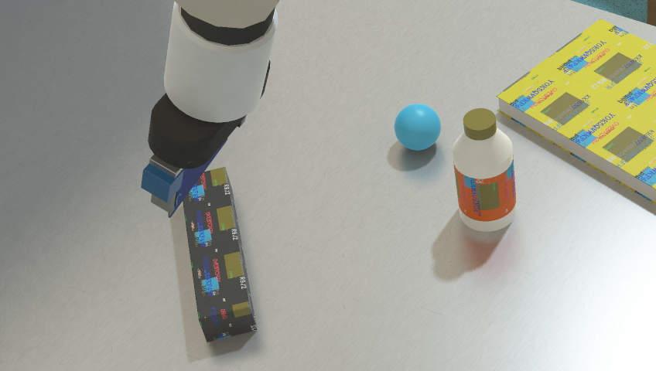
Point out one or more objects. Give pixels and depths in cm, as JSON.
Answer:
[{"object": "bottle", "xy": [484, 173], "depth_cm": 114.1}]

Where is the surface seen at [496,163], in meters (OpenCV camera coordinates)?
(0.156, -0.020, 1.137)

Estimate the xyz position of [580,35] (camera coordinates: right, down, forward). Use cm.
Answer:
(27.9, -16.6, 135.0)

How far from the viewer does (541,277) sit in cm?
114.7

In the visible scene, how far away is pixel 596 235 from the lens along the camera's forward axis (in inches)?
46.16

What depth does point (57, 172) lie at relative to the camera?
1359mm

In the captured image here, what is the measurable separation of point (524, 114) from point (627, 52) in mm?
140

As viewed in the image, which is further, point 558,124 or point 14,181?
point 14,181

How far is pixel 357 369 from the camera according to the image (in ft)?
3.628

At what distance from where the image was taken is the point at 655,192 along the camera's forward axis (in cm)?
118.0

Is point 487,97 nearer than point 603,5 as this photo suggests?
Yes

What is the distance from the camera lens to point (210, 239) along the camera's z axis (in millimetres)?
1199

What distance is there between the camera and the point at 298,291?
3.880 ft

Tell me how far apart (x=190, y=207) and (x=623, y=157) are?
43.5cm

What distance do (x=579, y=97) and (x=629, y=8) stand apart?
1640mm

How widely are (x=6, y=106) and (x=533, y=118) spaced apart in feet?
2.050

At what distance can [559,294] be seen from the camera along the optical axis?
1.129 m

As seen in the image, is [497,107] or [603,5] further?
[603,5]
